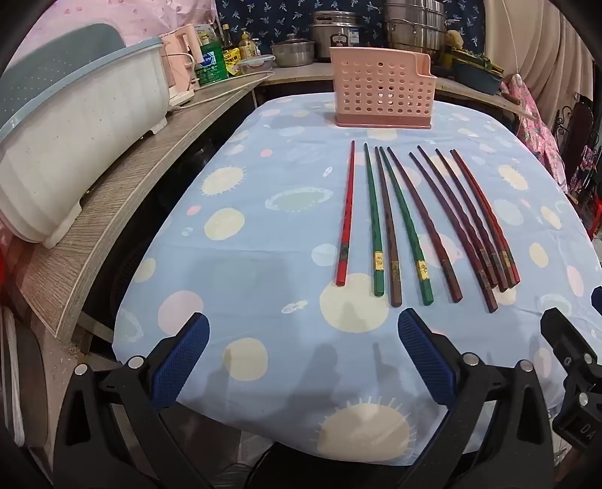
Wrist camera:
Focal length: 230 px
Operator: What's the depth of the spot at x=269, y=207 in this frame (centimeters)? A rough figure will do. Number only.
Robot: 25
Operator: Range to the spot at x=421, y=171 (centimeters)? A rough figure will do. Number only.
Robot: 26
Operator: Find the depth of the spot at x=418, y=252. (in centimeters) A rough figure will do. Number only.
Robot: 19
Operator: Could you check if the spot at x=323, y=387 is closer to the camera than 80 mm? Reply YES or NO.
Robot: NO
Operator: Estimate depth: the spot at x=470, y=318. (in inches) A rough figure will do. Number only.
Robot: 6
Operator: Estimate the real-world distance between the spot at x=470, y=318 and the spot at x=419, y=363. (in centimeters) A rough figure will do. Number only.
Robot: 10
